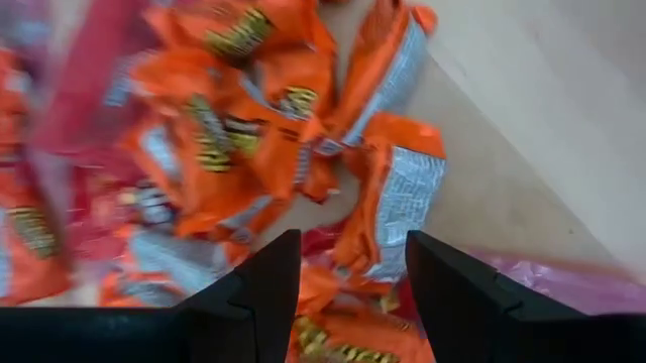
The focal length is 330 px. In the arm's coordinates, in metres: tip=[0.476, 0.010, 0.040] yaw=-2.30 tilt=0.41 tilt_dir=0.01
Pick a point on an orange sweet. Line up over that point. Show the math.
Orange sweet: at (389, 207)
Spot straight below the gripper: (366, 229)
Offset right in the picture ≈ 0.009 m
Offset up in the picture ≈ 0.008 m
Picture right, in the arm's axes = (cos(yaw), sin(yaw)) = (cos(-2.30), sin(-2.30)) = (-0.666, -0.746)
Picture up, in the arm's axes = (-sin(yaw), cos(yaw)) = (0.746, -0.666)
Move = offset right · picture right + offset up · picture up = 0.009 · (-0.666, -0.746) + 0.008 · (0.746, -0.666) = (0.000, -0.012) m
New position = tip + move = (0.476, 0.010) + (0.000, -0.012) = (0.476, -0.002) m
Distance to move = √(0.000² + (-0.012)²) = 0.012 m
Lined up before moving (within 0.02 m)? 0.012 < 0.02, so yes
